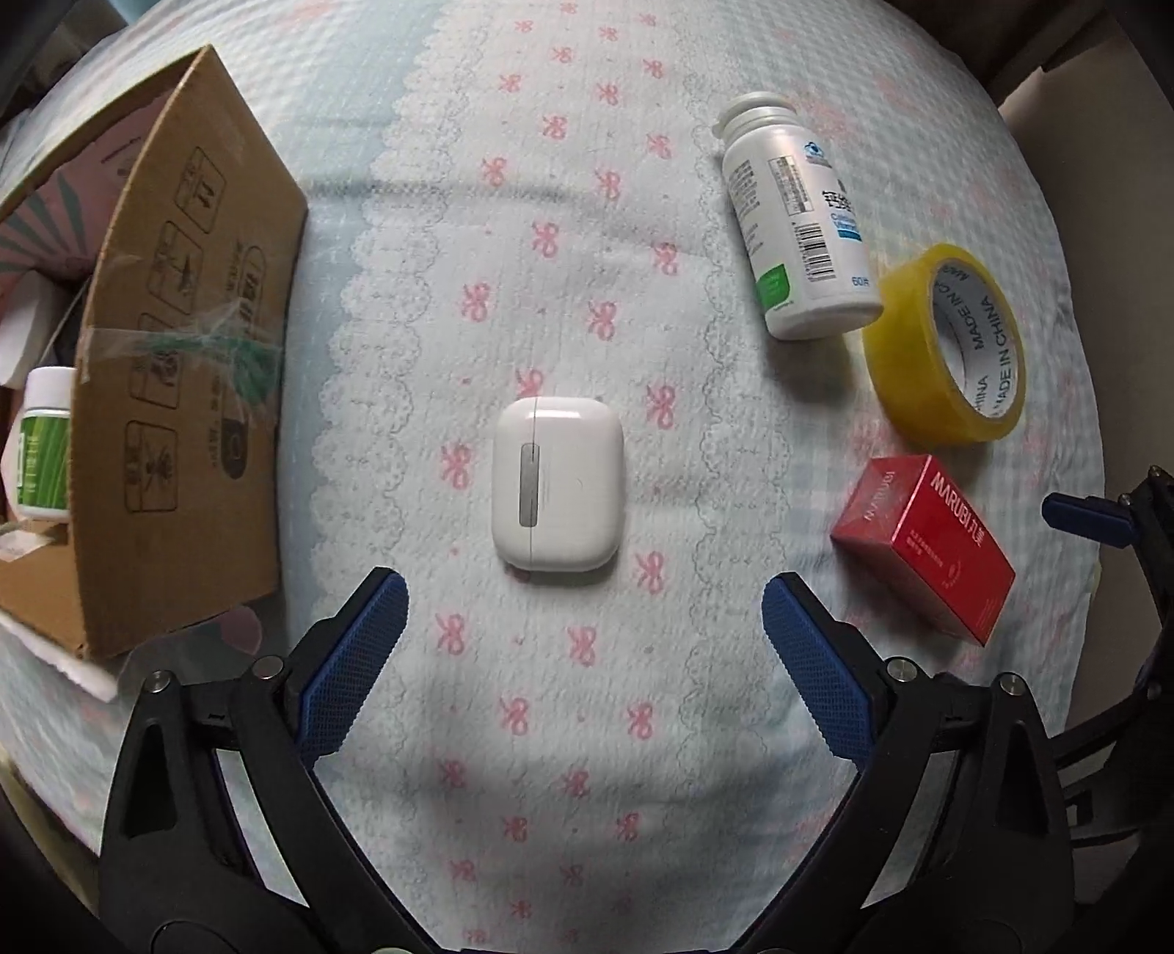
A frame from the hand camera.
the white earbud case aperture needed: 1.7 inches
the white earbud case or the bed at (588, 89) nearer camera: the white earbud case
